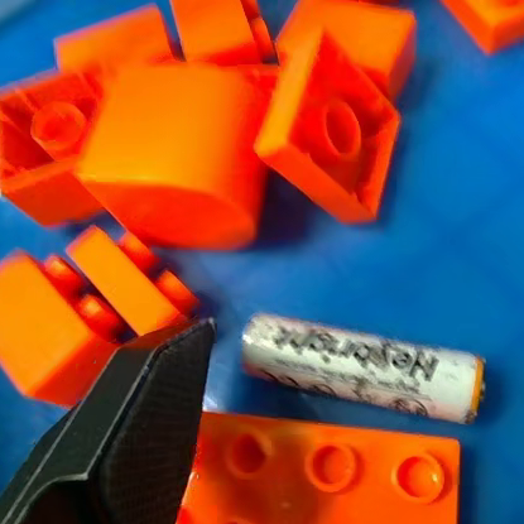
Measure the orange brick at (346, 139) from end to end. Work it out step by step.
Physical size ~ 3.3 cm
Opposite edges: (278, 85), (387, 171)
Size in pixels = sqrt((387 - 278)**2 + (171 - 85)**2) = 139 px
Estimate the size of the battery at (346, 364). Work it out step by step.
Physical size ~ 4.8 cm
Opposite edges: (243, 345), (482, 391)
Size in pixels = sqrt((482 - 243)**2 + (391 - 345)**2) = 243 px
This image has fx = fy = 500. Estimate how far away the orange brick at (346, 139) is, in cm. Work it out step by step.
Depth = focal length * physical size / size in pixels = 500 * 3.3 / 139 = 11.9 cm
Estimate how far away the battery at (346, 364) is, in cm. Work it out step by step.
Depth = focal length * physical size / size in pixels = 500 * 4.8 / 243 = 9.9 cm
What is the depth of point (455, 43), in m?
0.14
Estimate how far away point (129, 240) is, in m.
0.11
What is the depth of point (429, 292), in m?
0.11
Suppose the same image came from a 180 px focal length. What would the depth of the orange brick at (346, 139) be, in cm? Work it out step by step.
Depth = focal length * physical size / size in pixels = 180 * 3.3 / 139 = 4.3 cm
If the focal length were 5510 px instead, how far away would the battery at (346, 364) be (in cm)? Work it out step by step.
Depth = focal length * physical size / size in pixels = 5510 * 4.8 / 243 = 108.8 cm
